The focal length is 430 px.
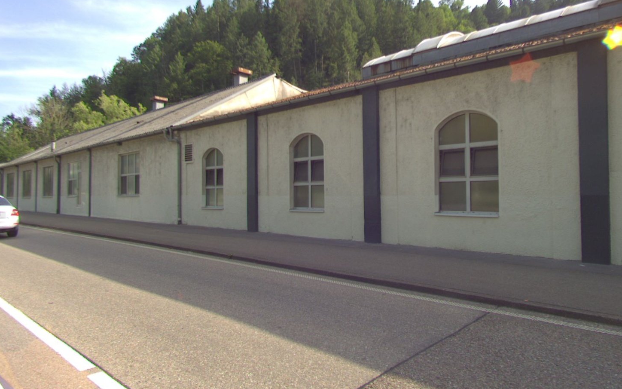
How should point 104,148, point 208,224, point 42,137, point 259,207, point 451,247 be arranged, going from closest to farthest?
point 451,247
point 259,207
point 208,224
point 104,148
point 42,137

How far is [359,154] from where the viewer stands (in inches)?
429

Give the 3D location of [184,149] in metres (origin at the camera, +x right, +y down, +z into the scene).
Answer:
(-4.97, -1.75, 17.38)

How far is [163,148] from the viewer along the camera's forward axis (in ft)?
60.4

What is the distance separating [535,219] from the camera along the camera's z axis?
310 inches

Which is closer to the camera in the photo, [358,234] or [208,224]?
[358,234]

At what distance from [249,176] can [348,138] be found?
4180 mm

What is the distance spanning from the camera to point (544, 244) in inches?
306

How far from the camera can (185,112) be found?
20.6m

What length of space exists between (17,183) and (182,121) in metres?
26.0

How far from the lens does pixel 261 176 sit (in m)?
13.8

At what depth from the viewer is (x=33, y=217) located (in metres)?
13.7

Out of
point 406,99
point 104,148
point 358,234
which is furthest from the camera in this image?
point 104,148

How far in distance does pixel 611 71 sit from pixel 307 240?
7326 millimetres

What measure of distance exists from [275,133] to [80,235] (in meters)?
7.61

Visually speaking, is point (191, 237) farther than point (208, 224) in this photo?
No

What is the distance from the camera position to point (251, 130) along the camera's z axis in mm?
14025

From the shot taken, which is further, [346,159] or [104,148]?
[104,148]

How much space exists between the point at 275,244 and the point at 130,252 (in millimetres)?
3394

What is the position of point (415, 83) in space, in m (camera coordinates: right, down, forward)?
(2.42, -2.49, 9.68)

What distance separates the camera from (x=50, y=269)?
27.5 ft

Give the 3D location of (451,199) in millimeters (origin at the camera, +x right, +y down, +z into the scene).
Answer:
(3158, 105, 9444)

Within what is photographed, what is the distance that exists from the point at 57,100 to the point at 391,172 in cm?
8364
